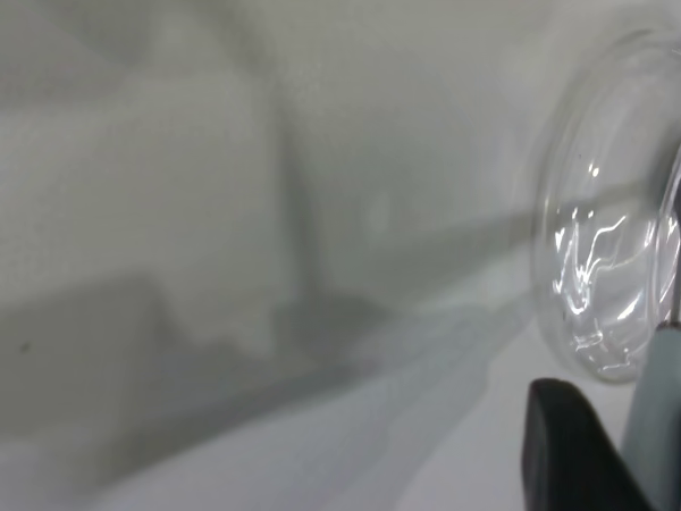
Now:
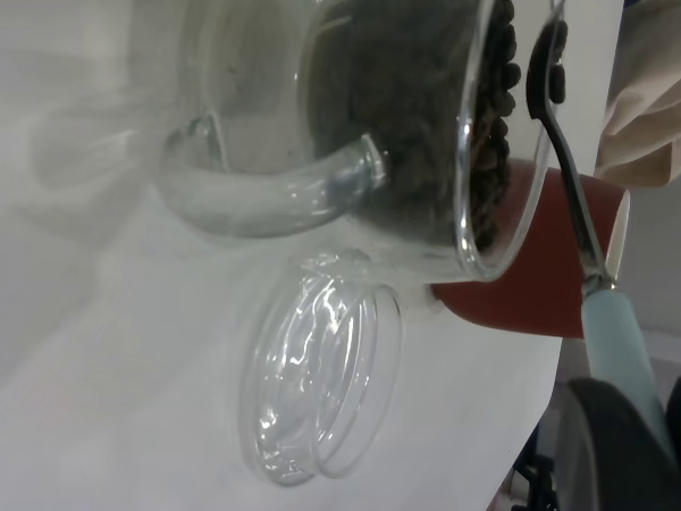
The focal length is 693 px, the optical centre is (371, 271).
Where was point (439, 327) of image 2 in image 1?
out of view
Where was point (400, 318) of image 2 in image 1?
out of view
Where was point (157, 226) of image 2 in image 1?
out of view
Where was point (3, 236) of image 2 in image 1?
out of view
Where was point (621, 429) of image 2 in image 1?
on the gripper
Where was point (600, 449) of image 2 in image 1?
on the gripper
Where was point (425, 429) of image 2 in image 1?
out of view
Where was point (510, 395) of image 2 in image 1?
out of view
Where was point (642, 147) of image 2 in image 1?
out of view
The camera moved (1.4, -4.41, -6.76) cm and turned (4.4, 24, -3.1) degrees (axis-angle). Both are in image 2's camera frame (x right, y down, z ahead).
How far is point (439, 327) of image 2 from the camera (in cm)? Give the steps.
Match in image 1: out of view, so can't triangulate
Depth by eye: about 42.2 cm
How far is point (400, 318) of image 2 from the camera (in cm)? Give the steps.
Match in image 1: out of view, so can't triangulate
Depth by eye: about 35.8 cm
